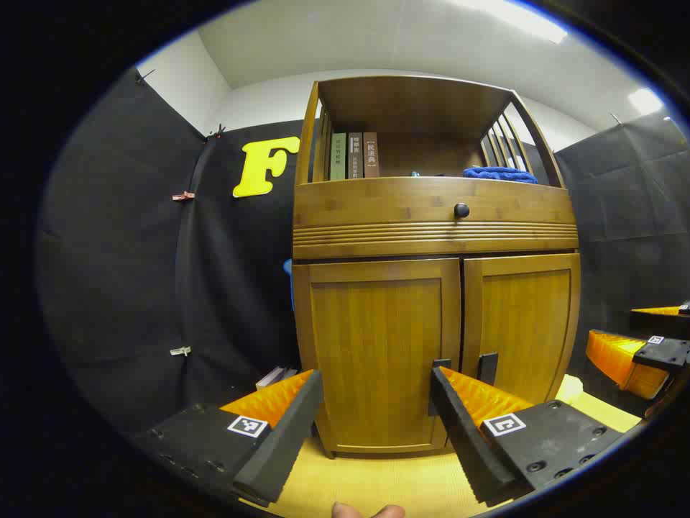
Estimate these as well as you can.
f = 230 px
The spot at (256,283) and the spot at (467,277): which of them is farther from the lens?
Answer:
the spot at (256,283)
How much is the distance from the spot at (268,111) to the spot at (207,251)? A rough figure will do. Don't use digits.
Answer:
eighty-five centimetres
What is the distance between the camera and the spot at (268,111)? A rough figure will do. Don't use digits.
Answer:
ninety-three centimetres
